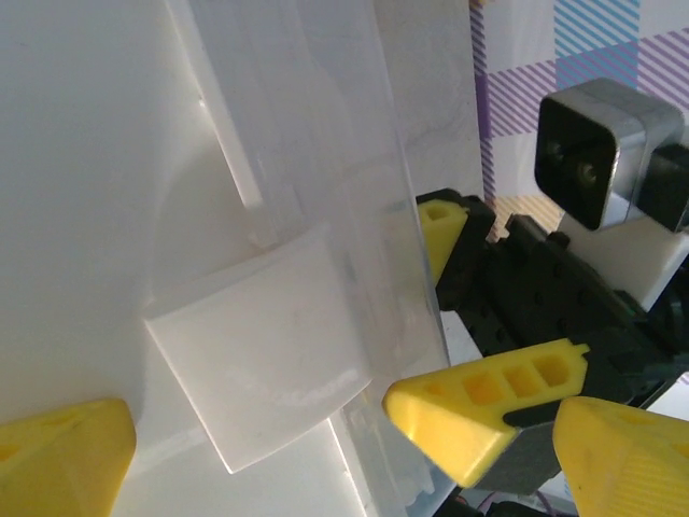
Between the point at (x=136, y=437) and the point at (x=531, y=182), the lens is nearest to the point at (x=136, y=437).
The camera is separated from the point at (x=121, y=332) by 90 millimetres.
Comparing how far the point at (x=293, y=417) and the point at (x=593, y=153) are from the camera, the farther is the point at (x=593, y=153).
From the viewpoint of this photo, the point at (x=515, y=136) is 596 millimetres away.
The distance between the lens and the point at (x=650, y=255) is 152 millimetres.
